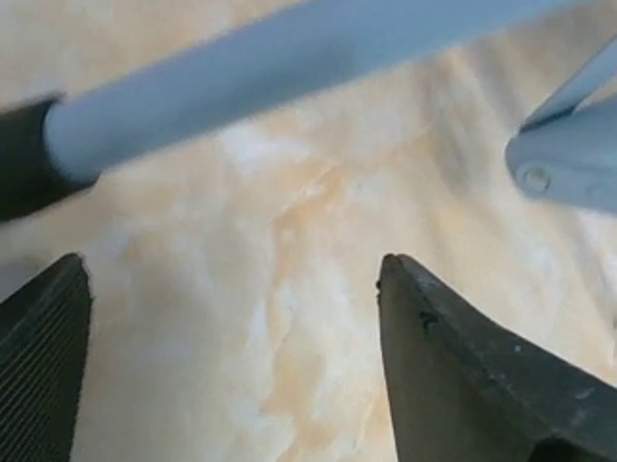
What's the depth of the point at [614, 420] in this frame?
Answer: Around 0.080 metres.
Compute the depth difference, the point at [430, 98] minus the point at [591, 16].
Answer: Around -0.084 metres.
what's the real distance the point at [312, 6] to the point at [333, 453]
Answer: Around 0.106 metres.
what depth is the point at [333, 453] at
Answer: Around 0.182 metres.
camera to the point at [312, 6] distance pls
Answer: Around 0.110 metres.
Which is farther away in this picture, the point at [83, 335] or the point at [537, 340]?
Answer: The point at [537, 340].
